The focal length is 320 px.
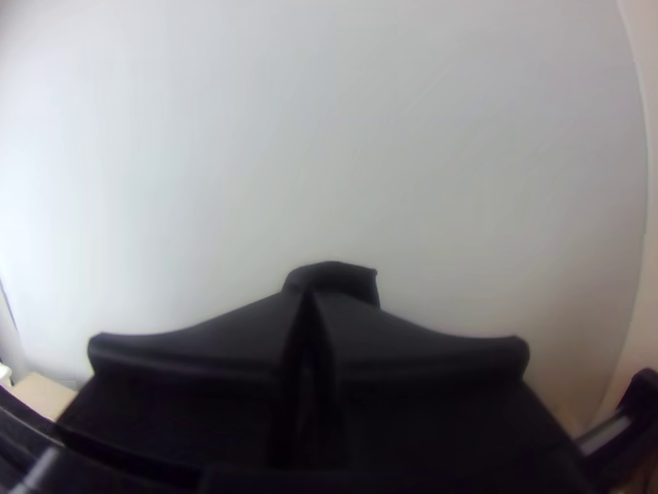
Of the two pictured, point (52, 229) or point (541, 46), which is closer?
point (541, 46)

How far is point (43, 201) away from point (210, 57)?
54.3cm

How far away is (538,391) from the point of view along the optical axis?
1.673 ft

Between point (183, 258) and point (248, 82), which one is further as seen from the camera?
point (183, 258)

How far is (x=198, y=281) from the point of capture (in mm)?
498

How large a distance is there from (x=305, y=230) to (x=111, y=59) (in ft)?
1.58

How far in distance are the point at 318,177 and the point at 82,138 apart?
47.9 cm

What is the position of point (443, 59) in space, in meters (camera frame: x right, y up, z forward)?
(0.169, 0.260, 0.366)

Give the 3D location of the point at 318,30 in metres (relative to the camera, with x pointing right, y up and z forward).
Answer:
(-0.011, 0.302, 0.365)

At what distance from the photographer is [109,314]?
0.55 meters

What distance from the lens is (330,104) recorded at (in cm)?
40.0

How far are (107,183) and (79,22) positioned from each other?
38.4 cm

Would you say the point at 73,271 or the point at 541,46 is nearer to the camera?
the point at 541,46

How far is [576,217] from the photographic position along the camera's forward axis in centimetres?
41.3

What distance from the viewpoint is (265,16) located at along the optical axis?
0.36 meters

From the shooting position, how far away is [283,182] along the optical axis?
0.44 meters

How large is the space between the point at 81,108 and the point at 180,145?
27.4cm

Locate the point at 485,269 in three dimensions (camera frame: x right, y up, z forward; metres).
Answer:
(0.246, -0.041, 0.451)

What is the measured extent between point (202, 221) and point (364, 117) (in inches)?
11.52

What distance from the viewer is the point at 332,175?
429 millimetres

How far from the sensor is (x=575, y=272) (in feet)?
1.44
